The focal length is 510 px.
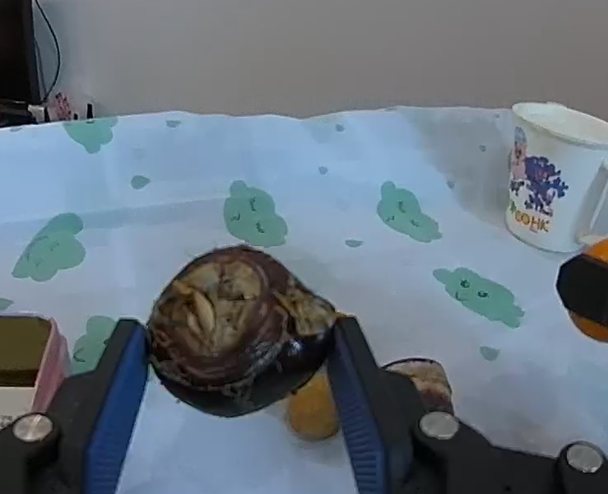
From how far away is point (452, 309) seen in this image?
11.30 inches

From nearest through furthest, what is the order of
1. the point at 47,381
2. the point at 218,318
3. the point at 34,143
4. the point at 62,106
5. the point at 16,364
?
1. the point at 218,318
2. the point at 47,381
3. the point at 16,364
4. the point at 34,143
5. the point at 62,106

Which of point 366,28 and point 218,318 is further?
point 366,28

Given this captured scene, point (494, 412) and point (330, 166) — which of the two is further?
point (330, 166)

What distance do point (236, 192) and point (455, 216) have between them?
0.179m

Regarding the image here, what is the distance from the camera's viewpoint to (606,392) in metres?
0.227

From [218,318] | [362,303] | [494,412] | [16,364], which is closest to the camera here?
[218,318]

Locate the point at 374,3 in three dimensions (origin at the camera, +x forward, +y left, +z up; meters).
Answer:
(1.184, -0.198, 0.619)

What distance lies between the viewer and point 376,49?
1.239 m

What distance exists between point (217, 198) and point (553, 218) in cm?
25.4

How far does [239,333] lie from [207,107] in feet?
4.739

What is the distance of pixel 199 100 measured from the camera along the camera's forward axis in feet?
4.767

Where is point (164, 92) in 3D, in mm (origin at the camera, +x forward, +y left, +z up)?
(1473, 429, 480)

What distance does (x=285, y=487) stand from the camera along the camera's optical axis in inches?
7.12

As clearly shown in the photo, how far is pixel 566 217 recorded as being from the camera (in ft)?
1.125

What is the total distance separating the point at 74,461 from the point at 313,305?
0.064m

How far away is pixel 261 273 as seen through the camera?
118 mm

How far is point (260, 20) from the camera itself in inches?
50.66

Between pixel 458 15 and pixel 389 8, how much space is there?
7.12 inches

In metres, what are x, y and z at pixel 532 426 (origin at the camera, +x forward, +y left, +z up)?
(0.210, -0.109, -0.085)

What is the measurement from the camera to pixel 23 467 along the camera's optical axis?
6.3 centimetres

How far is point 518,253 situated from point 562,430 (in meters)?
0.172

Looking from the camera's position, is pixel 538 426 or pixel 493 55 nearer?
pixel 538 426
